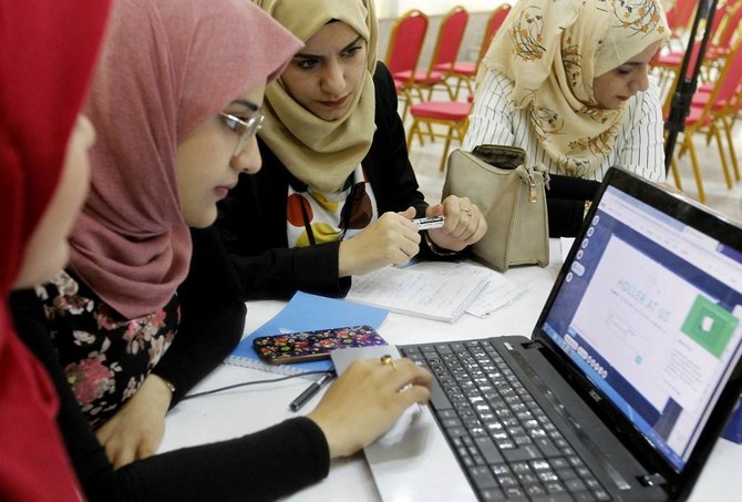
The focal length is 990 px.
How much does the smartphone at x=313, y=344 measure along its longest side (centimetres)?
Estimated 14.3 centimeters.

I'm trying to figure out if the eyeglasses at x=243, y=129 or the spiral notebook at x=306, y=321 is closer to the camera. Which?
the eyeglasses

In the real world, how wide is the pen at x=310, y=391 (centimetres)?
1.2 centimeters

